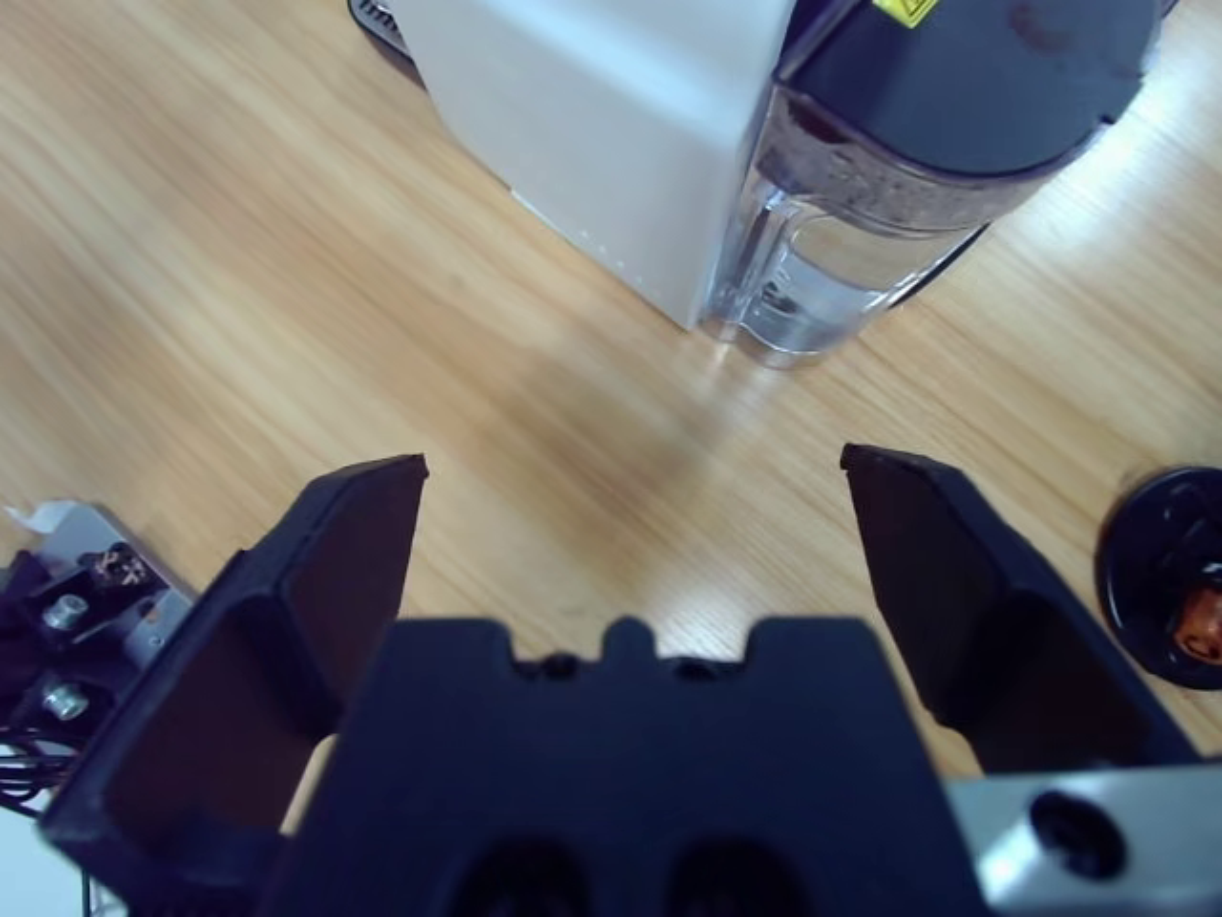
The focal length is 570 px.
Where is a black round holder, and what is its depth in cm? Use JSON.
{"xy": [1165, 574], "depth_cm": 27.2}
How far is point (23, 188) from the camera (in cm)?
31.7
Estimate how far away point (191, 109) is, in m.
0.32
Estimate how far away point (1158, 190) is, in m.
0.30
